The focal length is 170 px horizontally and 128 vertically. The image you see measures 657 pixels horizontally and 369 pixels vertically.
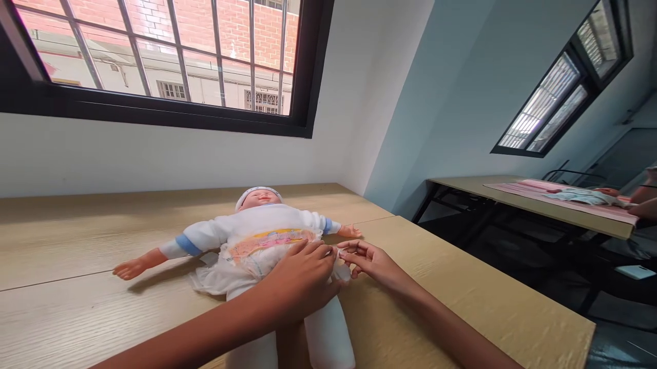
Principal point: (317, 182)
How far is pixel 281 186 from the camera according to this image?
0.78 metres

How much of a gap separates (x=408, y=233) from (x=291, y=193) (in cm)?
45.7

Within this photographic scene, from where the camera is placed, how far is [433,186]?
1.33 meters

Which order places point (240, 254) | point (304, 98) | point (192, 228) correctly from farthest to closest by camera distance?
1. point (304, 98)
2. point (192, 228)
3. point (240, 254)

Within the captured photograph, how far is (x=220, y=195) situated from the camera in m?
0.79

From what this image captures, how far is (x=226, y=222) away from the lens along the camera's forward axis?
34.4 centimetres

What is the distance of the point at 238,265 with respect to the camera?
0.762ft

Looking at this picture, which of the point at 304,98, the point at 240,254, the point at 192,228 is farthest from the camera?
the point at 304,98

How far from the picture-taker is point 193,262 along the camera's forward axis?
1.054 ft

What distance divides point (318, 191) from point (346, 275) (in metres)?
0.49

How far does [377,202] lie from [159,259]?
0.78 metres

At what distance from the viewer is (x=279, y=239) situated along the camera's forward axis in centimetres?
27.1

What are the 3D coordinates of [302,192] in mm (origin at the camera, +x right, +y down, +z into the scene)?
(-63, 58, 731)

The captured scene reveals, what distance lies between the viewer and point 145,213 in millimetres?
500

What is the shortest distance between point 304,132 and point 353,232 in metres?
0.54

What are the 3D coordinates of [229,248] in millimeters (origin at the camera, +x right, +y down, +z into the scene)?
(-137, 138, 264)

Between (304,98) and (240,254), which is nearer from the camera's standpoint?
(240,254)

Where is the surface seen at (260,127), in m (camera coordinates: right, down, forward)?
(-0.215, -0.281, 0.640)

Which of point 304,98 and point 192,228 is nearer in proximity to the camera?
point 192,228

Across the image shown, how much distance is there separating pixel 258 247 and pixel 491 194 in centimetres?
196.8

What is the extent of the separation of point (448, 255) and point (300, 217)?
389 millimetres

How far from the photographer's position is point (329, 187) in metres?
0.79
